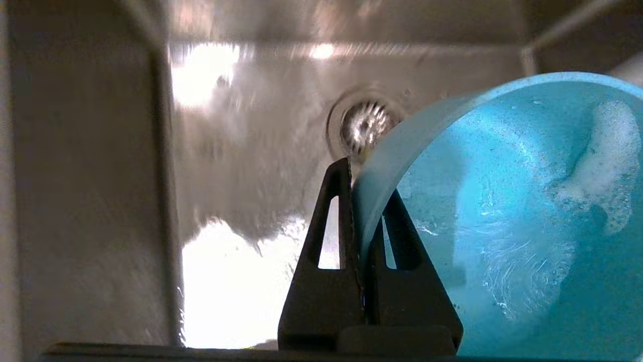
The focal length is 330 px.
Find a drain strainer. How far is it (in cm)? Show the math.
Location: (364, 116)
Endpoints: (331, 150), (384, 95)
Span in the image = √((384 − 331)² + (150 − 95)²) = 76 px
True span ≈ 9.5 cm
Depth = focal length × true span ÷ span in the image = 330 × 9.5 ÷ 76 = 41.2 cm
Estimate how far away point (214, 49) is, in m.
0.361
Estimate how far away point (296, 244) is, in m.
0.366
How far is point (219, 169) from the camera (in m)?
0.356
